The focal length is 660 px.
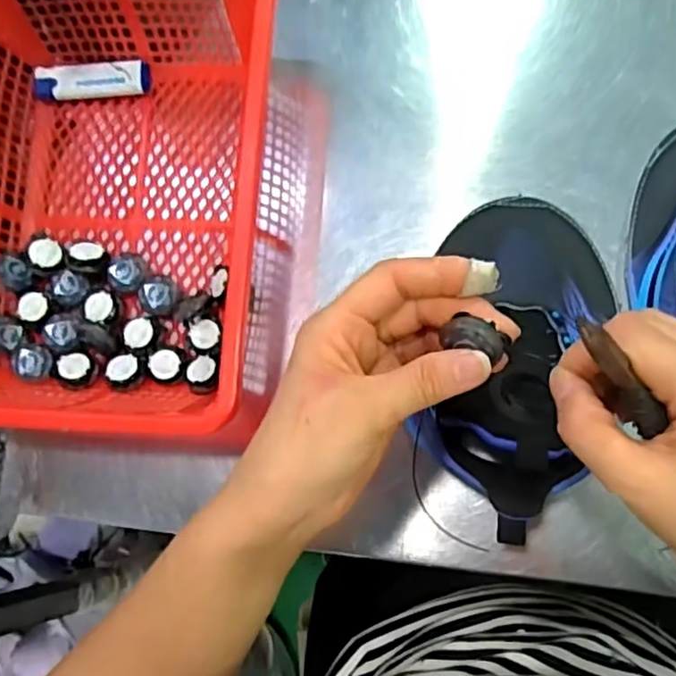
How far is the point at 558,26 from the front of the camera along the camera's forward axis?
480mm

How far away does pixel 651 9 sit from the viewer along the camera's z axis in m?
0.466

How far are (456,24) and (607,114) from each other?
12.9 centimetres

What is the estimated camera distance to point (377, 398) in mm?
273

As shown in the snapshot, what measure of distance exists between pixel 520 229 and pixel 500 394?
0.145 m

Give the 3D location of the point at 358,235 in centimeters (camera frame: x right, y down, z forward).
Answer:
(1.7, -7.1, 48.6)

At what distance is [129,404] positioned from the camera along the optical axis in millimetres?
470

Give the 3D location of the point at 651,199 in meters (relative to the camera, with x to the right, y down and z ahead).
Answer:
(0.208, -0.091, 0.429)

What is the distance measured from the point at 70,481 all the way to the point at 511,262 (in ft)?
1.109

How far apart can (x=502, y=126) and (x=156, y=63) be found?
25.4 cm

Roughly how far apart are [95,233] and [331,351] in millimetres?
292

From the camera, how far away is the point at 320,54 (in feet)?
1.695

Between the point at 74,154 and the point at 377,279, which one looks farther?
the point at 74,154

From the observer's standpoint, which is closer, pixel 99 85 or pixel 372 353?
pixel 372 353

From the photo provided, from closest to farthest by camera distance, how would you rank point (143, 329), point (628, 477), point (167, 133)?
point (628, 477) → point (143, 329) → point (167, 133)

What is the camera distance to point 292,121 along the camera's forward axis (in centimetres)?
52.6

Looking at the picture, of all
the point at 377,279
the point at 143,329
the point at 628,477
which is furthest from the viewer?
the point at 143,329

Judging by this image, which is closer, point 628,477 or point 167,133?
point 628,477

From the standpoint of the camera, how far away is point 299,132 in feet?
1.734

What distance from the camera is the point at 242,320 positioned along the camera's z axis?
15.94 inches

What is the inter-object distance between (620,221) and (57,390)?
0.398 m

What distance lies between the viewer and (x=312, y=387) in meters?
0.282

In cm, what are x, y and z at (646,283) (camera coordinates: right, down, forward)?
(19.6, -3.5, 40.5)
